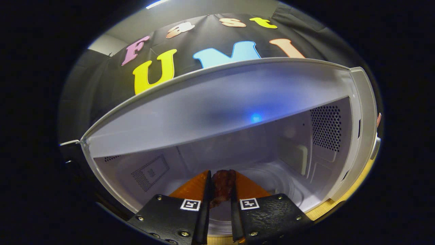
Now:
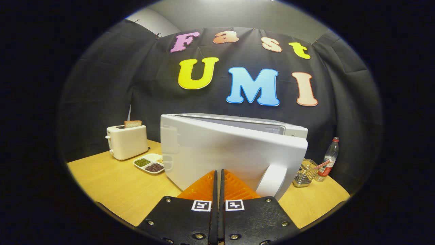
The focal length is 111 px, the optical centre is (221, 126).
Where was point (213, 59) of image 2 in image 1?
[169, 52]
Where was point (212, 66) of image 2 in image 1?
[170, 59]
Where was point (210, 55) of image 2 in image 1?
[165, 50]
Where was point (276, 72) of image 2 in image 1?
[252, 43]
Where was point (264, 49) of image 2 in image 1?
[227, 27]
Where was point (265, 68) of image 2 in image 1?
[238, 41]
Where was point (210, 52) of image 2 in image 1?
[165, 48]
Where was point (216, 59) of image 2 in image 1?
[174, 50]
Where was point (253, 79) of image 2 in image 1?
[229, 56]
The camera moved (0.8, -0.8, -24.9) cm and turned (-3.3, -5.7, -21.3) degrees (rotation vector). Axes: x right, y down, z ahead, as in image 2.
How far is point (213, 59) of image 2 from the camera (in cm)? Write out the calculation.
Same point in image 1: (169, 52)
Lens distortion: too large to triangulate
Depth: about 69.6 cm
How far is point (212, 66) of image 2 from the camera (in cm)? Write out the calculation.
Same point in image 1: (170, 59)
Lens distortion: too large to triangulate
Depth: about 69.8 cm
